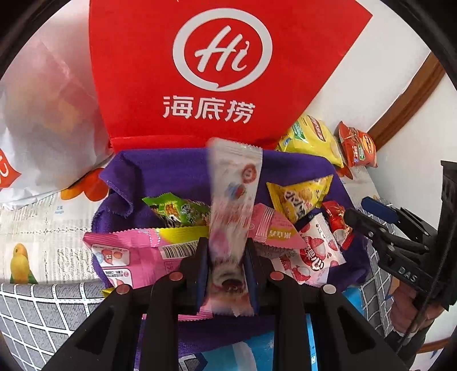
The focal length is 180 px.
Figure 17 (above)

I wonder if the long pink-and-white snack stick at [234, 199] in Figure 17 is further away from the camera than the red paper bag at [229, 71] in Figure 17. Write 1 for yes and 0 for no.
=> 0
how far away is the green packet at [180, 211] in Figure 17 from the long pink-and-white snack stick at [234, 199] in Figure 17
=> 5.1cm
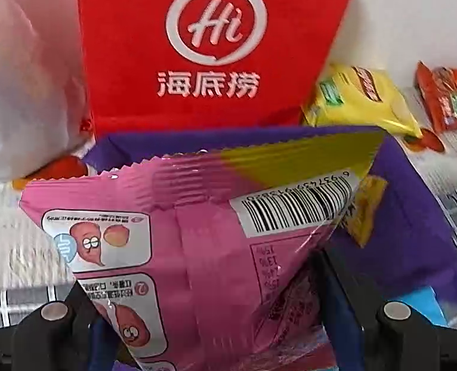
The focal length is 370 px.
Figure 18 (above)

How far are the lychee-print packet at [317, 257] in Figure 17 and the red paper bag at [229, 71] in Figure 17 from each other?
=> 20.2cm
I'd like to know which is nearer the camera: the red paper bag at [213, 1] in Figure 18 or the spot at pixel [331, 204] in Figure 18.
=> the spot at pixel [331, 204] in Figure 18
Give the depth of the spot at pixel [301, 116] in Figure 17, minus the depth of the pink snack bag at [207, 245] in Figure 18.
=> 19.9cm
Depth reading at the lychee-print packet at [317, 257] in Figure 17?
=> 16.2cm
